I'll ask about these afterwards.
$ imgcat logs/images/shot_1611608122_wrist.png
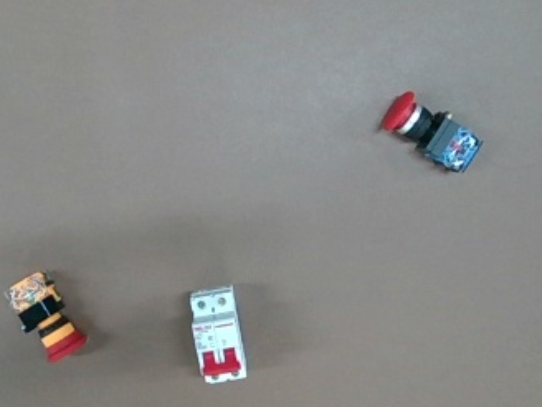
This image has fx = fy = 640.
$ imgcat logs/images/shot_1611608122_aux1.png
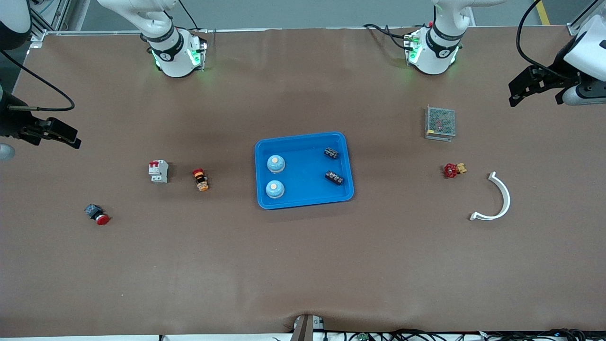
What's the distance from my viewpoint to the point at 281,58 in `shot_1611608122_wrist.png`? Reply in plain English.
In camera coordinates, the point at 281,58 in `shot_1611608122_wrist.png` has a depth of 55.9 centimeters.
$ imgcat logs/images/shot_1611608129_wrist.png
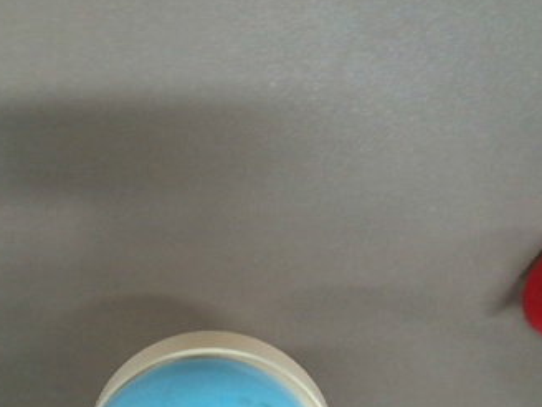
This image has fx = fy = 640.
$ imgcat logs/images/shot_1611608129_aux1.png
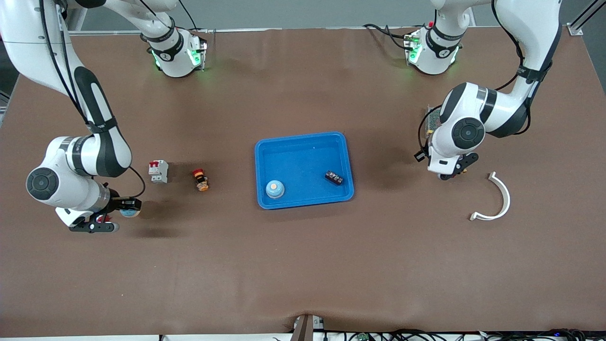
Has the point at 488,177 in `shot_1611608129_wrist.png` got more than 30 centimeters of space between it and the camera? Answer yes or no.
No
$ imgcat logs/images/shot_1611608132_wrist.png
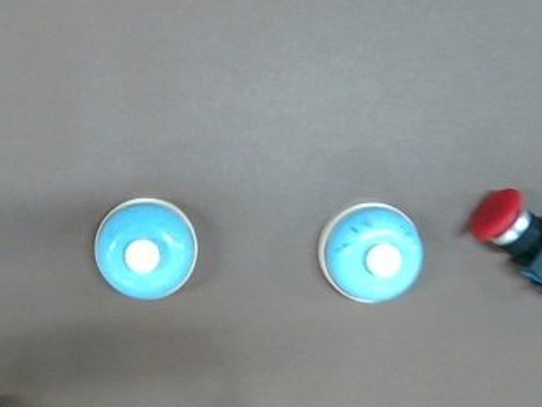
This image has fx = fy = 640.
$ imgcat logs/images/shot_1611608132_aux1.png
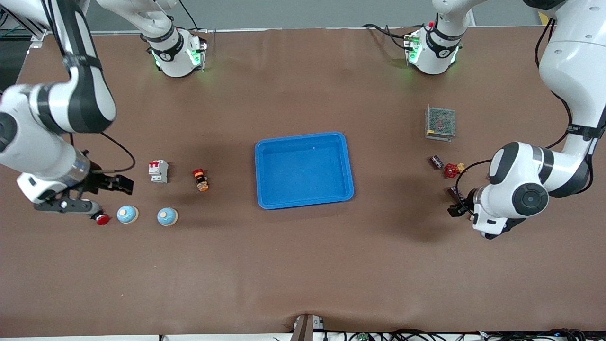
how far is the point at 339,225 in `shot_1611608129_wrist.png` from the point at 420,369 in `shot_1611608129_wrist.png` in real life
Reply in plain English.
Between the point at 420,369 in `shot_1611608129_wrist.png` and the point at 339,225 in `shot_1611608129_wrist.png`, the distance is 5.8 centimeters.
